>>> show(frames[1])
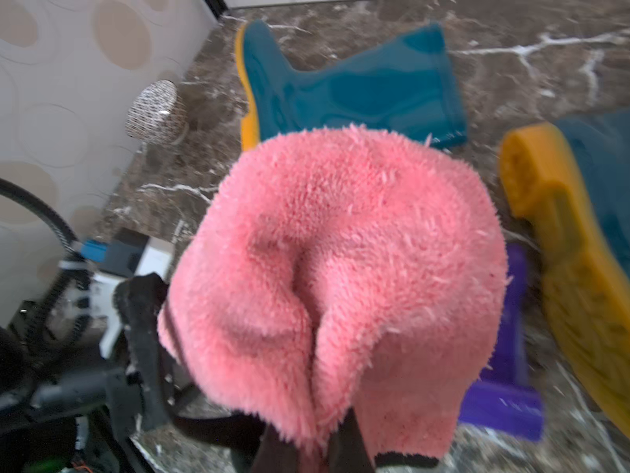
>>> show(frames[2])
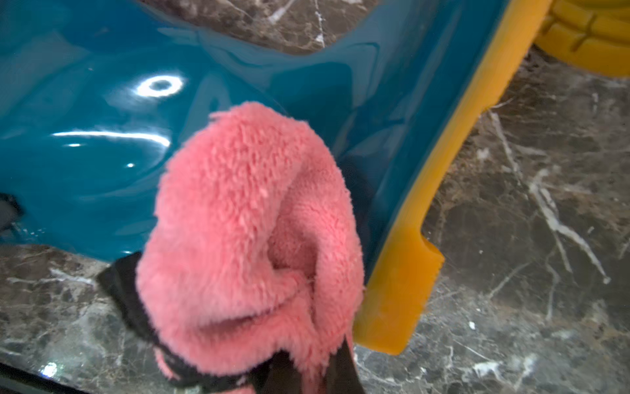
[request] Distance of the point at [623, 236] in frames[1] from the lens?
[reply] Its depth is about 17.6 cm.
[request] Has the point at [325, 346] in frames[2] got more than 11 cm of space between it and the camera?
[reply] nope
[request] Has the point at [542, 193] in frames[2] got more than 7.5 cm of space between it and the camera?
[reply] yep
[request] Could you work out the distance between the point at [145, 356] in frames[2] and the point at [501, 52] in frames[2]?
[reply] Around 27.6 cm.
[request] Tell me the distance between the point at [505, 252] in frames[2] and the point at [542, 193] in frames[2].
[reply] About 4.5 cm apart.
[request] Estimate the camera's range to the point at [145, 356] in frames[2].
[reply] 17.2 cm or so.
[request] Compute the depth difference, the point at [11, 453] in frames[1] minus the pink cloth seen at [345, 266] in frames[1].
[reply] by 20.7 cm
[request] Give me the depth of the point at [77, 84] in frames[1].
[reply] 48.1 cm, roughly.
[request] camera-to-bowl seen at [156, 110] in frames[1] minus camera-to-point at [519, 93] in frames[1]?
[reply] Around 16.3 cm deeper.
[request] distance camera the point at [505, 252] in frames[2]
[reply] 15.4 cm from the camera.
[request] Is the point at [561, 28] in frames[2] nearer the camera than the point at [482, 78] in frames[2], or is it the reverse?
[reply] The point at [482, 78] in frames[2] is closest.
